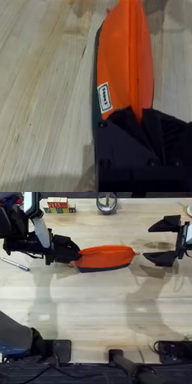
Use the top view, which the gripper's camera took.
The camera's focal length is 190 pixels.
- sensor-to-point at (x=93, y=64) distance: 32 cm
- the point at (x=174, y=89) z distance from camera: 31 cm
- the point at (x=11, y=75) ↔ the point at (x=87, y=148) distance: 16 cm
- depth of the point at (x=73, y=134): 27 cm
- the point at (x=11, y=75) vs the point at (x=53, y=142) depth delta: 4 cm
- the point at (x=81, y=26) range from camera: 36 cm
